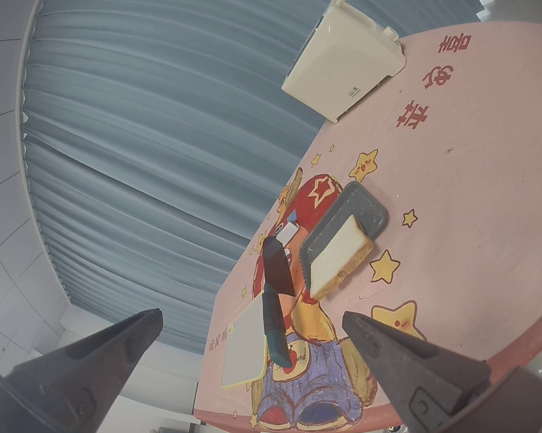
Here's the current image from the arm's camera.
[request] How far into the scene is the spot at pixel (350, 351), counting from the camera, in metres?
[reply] About 0.17 m from the camera.
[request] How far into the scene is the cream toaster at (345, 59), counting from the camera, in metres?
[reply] About 0.27 m from the camera.
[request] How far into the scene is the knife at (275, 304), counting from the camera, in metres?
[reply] About 0.25 m from the camera.
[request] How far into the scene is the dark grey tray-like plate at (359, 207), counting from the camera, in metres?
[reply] About 0.25 m from the camera.
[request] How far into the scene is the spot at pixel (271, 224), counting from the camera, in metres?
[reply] About 0.59 m from the camera.
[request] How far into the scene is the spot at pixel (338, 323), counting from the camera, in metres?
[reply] About 0.21 m from the camera.
